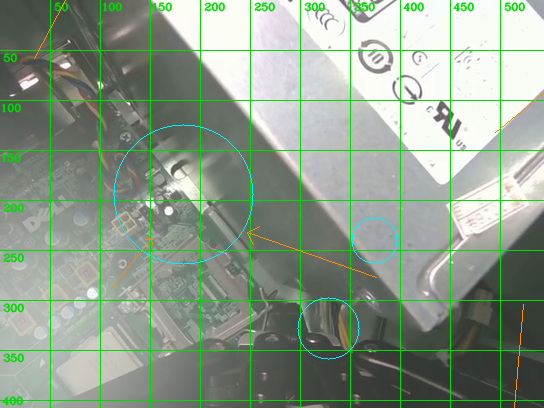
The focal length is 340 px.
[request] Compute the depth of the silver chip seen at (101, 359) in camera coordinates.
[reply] 16.7 centimeters.
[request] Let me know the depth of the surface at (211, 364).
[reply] 9.9 centimeters.
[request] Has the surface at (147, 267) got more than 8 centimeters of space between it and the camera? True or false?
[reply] True.
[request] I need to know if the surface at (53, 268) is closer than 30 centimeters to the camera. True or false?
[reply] True.
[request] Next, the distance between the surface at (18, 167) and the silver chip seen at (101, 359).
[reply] 11.2 centimeters.
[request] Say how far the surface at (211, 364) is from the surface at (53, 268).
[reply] 12.5 centimeters.
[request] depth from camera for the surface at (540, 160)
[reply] 6.2 centimeters.
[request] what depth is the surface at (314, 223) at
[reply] 6.3 centimeters.
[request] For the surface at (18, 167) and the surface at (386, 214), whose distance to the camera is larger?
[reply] The surface at (18, 167).
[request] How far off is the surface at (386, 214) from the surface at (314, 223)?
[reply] 1.3 centimeters.
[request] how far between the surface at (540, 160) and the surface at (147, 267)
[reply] 17.4 centimeters.
